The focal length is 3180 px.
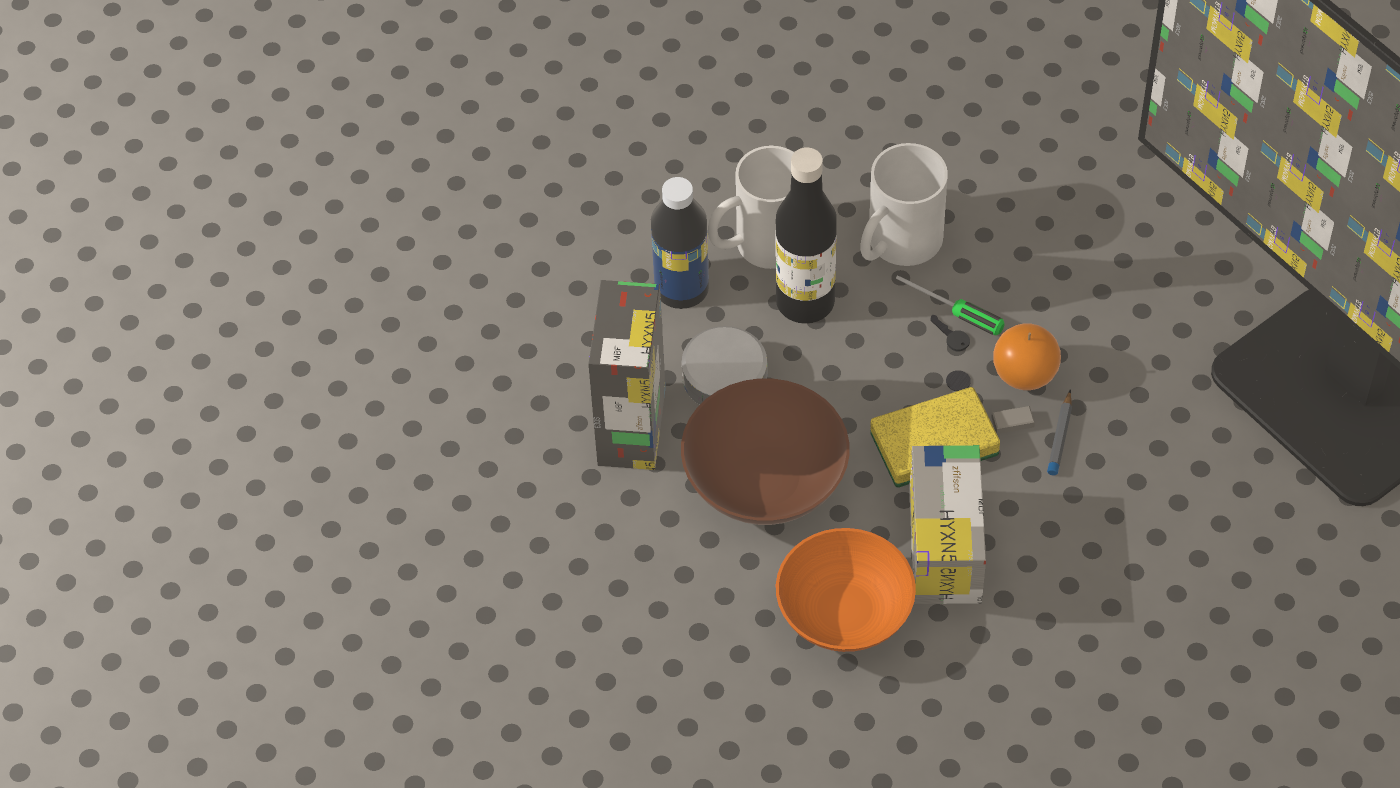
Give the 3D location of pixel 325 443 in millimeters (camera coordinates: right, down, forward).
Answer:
(-371, 49, 3156)

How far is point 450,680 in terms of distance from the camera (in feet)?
9.861

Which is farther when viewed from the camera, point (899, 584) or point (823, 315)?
point (823, 315)

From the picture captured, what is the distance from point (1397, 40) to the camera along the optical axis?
3.412m

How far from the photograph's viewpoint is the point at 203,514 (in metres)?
3.114

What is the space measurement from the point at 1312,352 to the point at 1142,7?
48.0 cm

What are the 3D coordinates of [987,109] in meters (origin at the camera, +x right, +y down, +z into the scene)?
(0.305, -0.301, 3.372)

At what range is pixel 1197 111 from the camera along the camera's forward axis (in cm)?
306.9

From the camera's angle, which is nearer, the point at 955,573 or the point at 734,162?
the point at 955,573

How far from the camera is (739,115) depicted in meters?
3.374

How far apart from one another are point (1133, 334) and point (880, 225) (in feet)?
0.911

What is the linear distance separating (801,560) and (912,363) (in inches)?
10.67

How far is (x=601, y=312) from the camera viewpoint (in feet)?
9.897

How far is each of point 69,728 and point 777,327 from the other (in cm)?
80.6

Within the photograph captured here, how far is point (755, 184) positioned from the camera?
3.250 meters

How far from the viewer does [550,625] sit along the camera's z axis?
3036 mm

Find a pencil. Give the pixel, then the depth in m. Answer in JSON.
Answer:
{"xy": [1060, 436], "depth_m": 3.130}

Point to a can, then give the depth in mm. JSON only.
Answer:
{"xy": [721, 361], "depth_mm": 3158}

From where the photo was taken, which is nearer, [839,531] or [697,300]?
[839,531]
